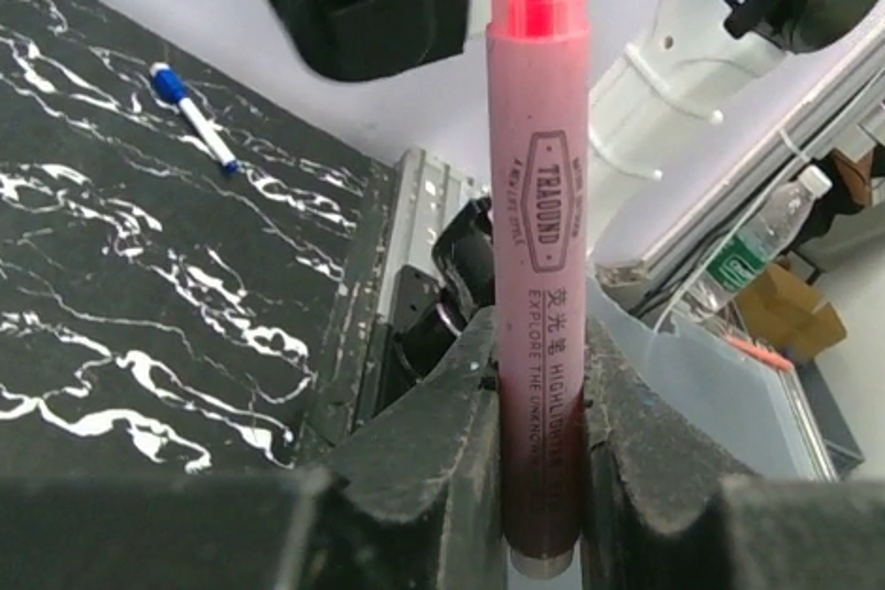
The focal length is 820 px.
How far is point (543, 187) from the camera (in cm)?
9.6
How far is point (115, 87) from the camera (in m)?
0.600
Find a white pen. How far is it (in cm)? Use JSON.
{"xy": [172, 91], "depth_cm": 62.6}
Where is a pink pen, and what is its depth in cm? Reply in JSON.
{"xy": [537, 38], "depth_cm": 8.8}
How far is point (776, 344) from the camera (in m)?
2.764
